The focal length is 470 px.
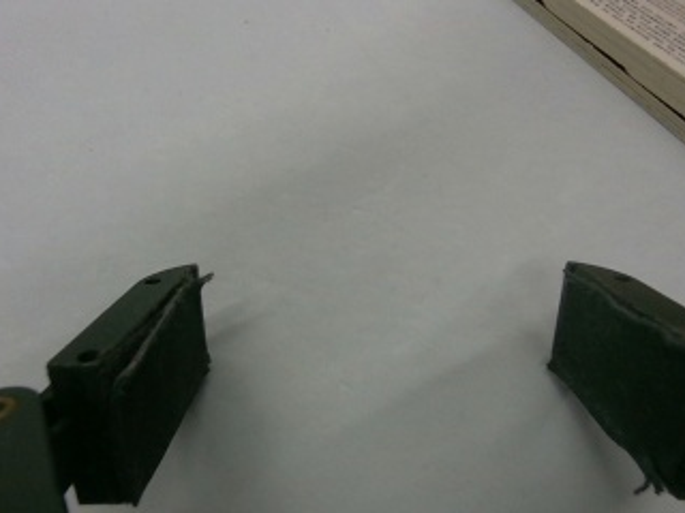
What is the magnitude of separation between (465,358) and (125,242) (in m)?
0.089

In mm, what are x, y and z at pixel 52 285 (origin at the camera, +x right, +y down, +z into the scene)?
(-71, 7, 113)

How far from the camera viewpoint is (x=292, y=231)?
0.396 ft

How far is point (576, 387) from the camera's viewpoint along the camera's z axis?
8.8 centimetres

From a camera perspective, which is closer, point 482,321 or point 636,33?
point 482,321

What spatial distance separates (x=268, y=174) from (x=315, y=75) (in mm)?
41

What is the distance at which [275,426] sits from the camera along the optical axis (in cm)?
9.8

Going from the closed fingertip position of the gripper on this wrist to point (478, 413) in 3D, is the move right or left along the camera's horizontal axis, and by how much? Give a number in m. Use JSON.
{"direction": "right", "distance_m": 0.019}

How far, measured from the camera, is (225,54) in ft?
0.498

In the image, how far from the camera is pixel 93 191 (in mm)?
126

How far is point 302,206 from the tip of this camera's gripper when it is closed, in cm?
3.2

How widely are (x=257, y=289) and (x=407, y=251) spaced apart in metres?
0.039

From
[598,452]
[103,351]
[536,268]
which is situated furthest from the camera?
[536,268]

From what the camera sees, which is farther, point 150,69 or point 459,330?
point 150,69

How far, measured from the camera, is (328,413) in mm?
100

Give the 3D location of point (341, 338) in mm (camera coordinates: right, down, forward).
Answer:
(0, 19, 107)

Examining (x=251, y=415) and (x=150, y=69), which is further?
(x=150, y=69)

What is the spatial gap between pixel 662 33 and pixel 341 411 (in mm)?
141

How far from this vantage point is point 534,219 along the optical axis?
0.123 metres

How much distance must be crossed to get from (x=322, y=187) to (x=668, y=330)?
0.283ft

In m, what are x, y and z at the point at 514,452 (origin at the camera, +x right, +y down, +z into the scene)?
(0.036, 0.041, 0.096)

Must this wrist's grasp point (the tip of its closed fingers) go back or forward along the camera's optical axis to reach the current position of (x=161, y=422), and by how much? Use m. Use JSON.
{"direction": "back", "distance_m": 0.043}

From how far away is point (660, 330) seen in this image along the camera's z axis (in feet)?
0.216

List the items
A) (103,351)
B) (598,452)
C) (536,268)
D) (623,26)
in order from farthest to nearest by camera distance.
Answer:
(623,26), (536,268), (598,452), (103,351)

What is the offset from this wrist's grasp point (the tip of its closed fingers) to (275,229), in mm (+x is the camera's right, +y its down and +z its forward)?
(-28, -15, 7)

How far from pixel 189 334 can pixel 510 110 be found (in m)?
0.114

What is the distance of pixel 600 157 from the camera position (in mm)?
133
